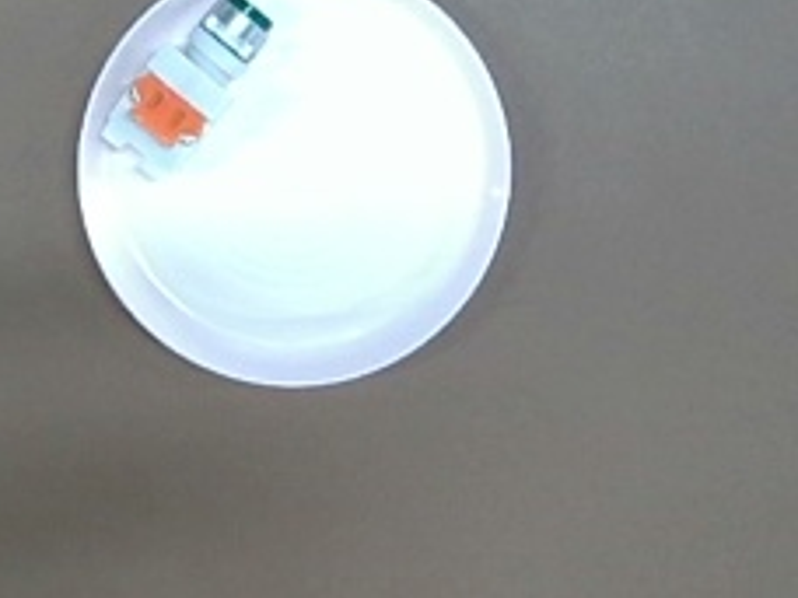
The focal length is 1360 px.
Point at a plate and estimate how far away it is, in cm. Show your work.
Location: (327, 225)
Edges: (78, 171), (509, 171)
Apparent span = 509 − 78 = 431 px
True span ≈ 18.5 cm
Depth = focal length × true span / apparent span = 1360 × 18.5 / 431 = 58.4 cm
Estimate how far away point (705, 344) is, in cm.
59.9
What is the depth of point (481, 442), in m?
0.609
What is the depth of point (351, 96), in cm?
58.7
